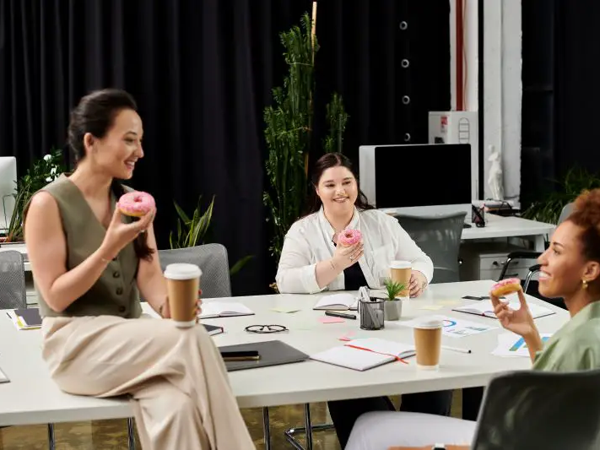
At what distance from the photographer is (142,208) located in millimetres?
2319

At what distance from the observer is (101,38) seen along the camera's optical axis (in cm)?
547

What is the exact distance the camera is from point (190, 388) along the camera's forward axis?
7.12ft

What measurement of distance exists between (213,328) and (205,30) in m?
3.13

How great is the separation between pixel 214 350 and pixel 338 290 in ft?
4.66

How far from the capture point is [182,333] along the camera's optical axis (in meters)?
2.20

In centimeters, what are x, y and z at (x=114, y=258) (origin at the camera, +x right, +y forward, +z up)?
(-50, 250, -9)

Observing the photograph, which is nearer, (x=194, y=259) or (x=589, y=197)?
(x=589, y=197)

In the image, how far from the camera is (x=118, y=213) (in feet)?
7.60

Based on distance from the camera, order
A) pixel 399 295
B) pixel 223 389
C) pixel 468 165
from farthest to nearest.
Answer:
1. pixel 468 165
2. pixel 399 295
3. pixel 223 389

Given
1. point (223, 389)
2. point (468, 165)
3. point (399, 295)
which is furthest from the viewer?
point (468, 165)

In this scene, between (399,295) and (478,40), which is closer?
(399,295)

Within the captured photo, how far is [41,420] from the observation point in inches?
86.1

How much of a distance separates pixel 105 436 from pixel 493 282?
6.04 feet

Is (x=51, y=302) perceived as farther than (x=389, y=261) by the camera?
No

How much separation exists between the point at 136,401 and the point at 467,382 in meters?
0.85

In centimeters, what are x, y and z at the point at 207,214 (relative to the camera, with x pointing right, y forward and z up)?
(-54, 536, 6)

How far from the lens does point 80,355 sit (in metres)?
2.29

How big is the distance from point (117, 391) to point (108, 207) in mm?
560

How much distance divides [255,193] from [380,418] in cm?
332

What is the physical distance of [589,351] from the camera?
6.83 feet

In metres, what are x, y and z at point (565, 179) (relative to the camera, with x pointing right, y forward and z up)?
(1.67, 5.82, 0.29)

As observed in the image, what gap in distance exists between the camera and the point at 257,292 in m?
5.90
